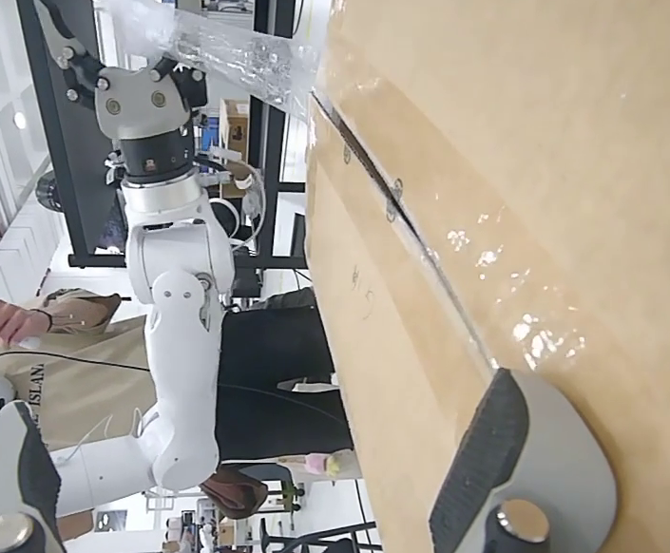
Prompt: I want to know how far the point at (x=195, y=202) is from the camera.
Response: The camera is 429 mm from the point at (x=195, y=202).

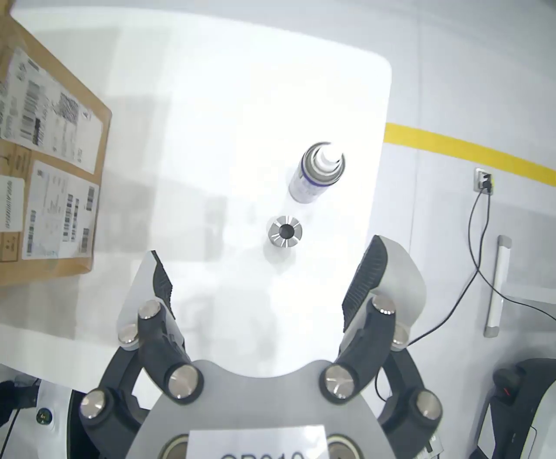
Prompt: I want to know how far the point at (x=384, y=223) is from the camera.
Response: The camera is 906 mm from the point at (x=384, y=223).

